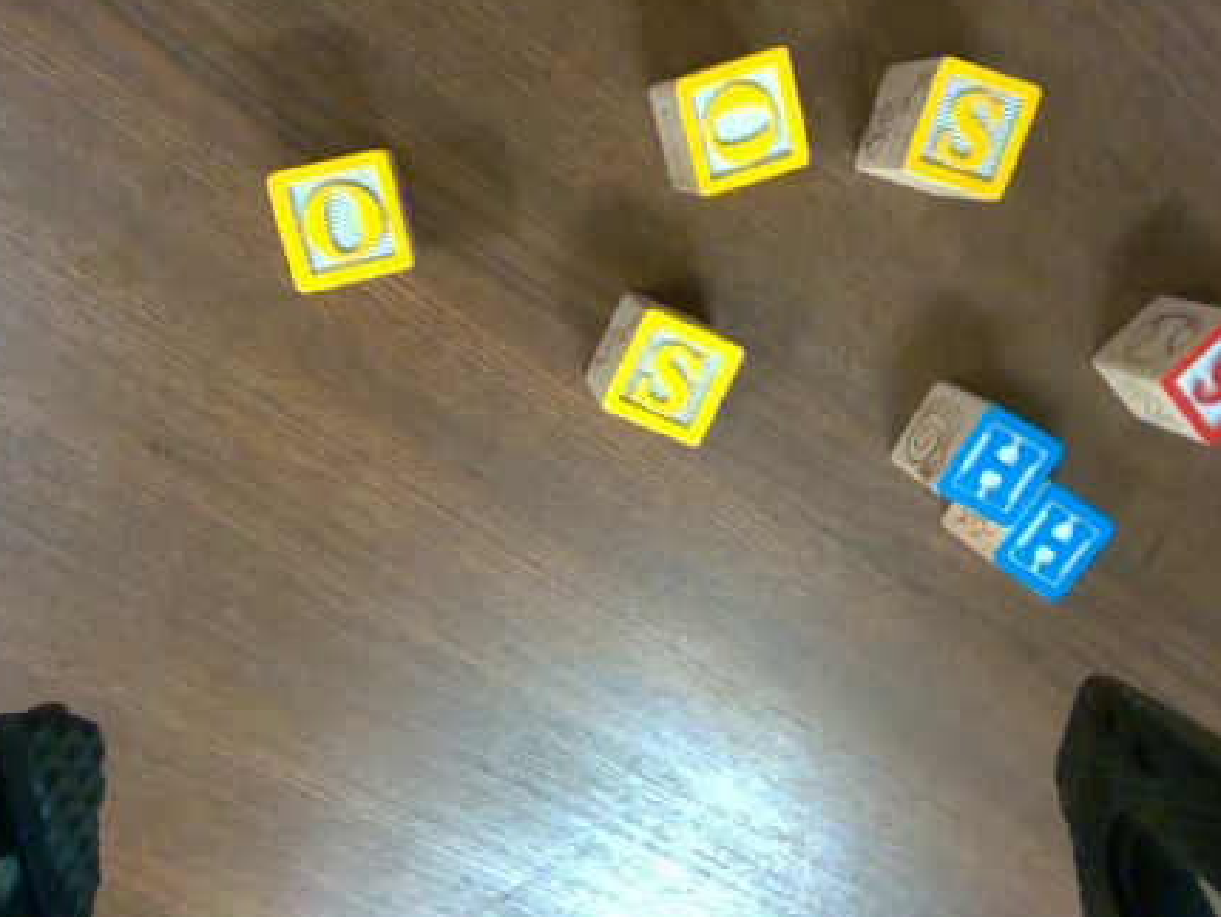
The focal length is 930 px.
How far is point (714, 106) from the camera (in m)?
0.232
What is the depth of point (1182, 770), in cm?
7.7
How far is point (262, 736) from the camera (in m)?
0.305
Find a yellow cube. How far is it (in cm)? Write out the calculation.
Location: (339, 211)
Opposite edges: (327, 159), (356, 281)
Apparent size = √((356 − 327)² + (281 − 159)²) = 125 px
Actual size ≈ 3.0 cm
Depth = focal length × actual size ÷ apparent size = 930 × 3.0 ÷ 125 = 22.3 cm
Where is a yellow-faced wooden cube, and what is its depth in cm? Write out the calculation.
Location: (668, 364)
Opposite edges: (638, 422), (686, 319)
Apparent size = √((686 − 638)² + (422 − 319)²) = 114 px
Actual size ≈ 3.1 cm
Depth = focal length × actual size ÷ apparent size = 930 × 3.1 ÷ 114 = 25.3 cm
